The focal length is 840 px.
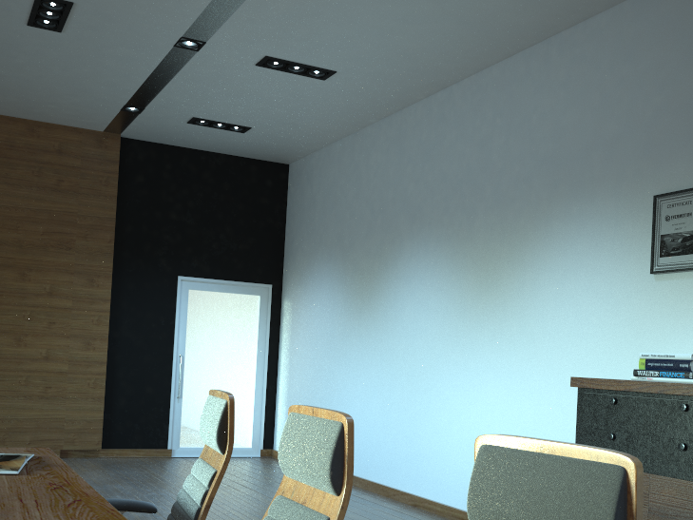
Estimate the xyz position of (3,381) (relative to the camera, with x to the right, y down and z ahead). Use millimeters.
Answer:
(-3712, 1315, 9031)

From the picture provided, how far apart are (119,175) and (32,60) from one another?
8.22 ft

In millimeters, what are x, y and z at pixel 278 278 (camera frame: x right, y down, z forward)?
(-864, 232, 10657)

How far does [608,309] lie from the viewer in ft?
18.0

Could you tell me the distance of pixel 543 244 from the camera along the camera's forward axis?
6.16 m

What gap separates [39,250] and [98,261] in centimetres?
64

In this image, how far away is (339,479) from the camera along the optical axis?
6.74 ft

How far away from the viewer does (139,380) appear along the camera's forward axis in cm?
977

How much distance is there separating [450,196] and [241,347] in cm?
408

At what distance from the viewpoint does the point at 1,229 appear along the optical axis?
30.1 ft

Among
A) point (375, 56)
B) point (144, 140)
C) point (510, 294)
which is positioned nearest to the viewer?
point (510, 294)

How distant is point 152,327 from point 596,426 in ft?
21.5

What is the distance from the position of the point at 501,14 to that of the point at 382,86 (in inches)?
71.0

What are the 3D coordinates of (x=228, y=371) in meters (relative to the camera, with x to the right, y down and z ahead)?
(-1.45, 1.37, 10.29)

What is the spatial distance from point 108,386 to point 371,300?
336cm

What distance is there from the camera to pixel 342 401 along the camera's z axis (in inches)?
347

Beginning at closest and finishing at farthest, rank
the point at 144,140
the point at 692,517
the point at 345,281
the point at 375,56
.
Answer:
1. the point at 692,517
2. the point at 375,56
3. the point at 345,281
4. the point at 144,140

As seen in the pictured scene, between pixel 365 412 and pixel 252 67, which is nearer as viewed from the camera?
pixel 252 67

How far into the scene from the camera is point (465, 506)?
21.8 feet

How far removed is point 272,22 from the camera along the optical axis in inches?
251

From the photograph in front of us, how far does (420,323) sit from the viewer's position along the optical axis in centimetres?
757

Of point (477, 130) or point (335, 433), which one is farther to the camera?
point (477, 130)

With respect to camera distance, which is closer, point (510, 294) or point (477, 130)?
point (510, 294)
